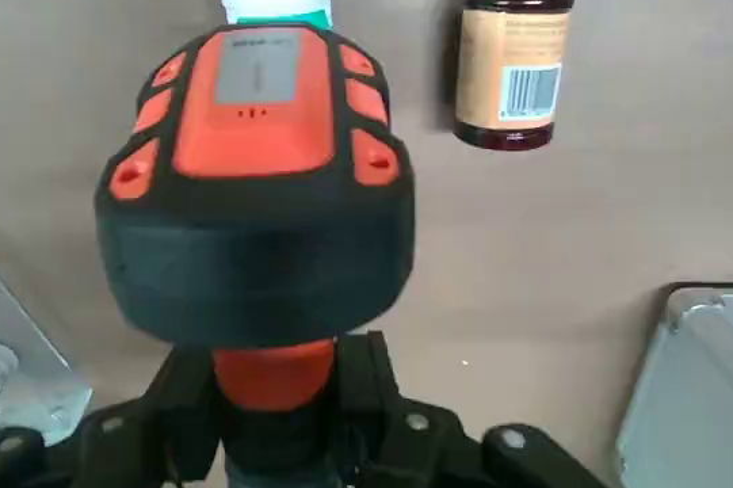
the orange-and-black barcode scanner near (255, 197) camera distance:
8 centimetres
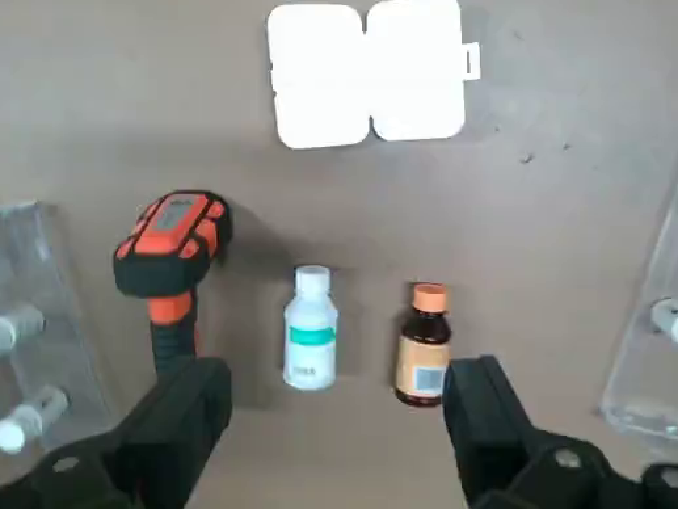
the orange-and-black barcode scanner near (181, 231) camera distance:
38 centimetres
